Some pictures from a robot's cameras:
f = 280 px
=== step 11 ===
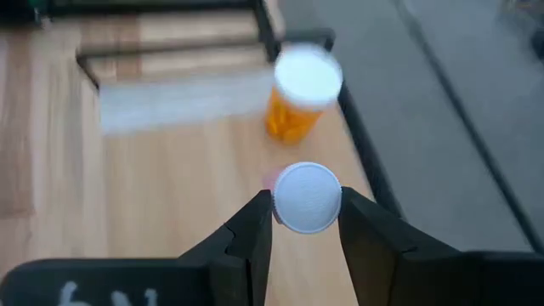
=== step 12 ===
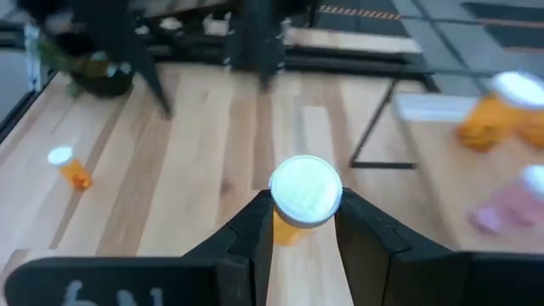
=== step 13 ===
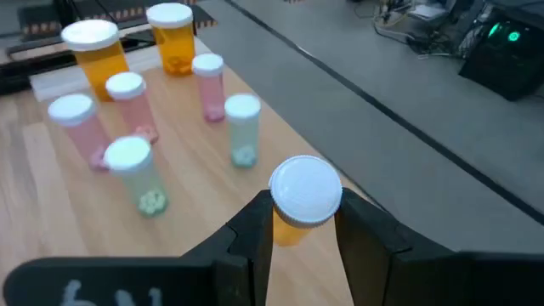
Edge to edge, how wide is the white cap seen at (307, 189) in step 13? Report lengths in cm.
2.6 centimeters
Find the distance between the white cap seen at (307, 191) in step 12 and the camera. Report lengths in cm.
9.9 centimeters
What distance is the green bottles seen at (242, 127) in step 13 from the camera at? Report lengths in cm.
20.5 centimeters
